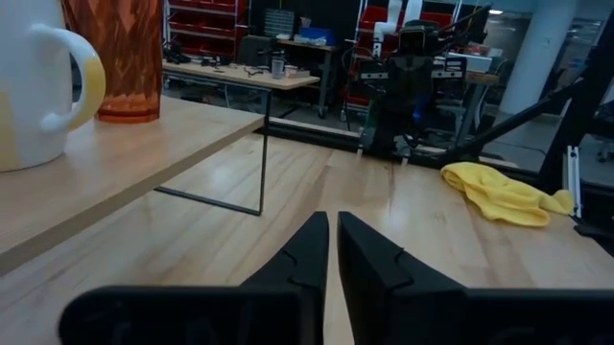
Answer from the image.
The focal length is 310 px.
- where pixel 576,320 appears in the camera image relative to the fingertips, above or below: below
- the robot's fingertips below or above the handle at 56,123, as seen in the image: below
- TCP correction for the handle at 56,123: left by 168 mm, up by 21 mm
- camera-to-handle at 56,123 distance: 192 mm
